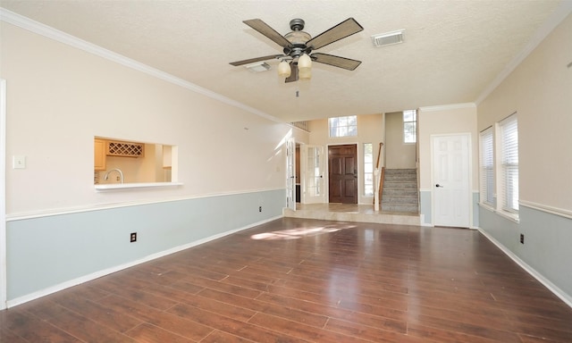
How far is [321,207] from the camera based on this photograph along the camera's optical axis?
7.41m

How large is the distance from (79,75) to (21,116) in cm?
71

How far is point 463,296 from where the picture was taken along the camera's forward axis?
2.42 m

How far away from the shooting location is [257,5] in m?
2.23

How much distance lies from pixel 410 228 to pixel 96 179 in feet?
19.9

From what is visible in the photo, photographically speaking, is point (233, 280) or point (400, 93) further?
point (400, 93)

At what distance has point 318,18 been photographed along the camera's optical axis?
2.39m

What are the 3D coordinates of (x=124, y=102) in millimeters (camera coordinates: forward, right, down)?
(3221, -1994, -856)

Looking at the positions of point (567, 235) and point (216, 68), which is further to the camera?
point (216, 68)

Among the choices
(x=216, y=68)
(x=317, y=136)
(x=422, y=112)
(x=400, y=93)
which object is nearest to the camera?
(x=216, y=68)

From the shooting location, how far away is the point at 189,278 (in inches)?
115

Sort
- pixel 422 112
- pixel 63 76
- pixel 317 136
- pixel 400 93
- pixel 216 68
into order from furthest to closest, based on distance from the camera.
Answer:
1. pixel 317 136
2. pixel 422 112
3. pixel 400 93
4. pixel 216 68
5. pixel 63 76

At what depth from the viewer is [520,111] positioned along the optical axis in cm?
322

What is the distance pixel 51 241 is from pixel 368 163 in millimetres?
7628

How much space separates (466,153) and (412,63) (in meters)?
2.99

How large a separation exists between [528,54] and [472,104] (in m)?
2.45

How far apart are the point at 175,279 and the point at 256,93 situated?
3176 millimetres

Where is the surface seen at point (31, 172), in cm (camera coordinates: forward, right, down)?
(245, -239, 1)

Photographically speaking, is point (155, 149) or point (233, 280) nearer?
point (233, 280)

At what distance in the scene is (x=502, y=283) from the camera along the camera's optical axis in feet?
8.90

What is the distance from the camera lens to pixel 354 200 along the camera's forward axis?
27.6ft

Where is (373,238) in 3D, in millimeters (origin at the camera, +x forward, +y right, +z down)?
(4629, 1548, 1183)

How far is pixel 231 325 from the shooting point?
1.99 m
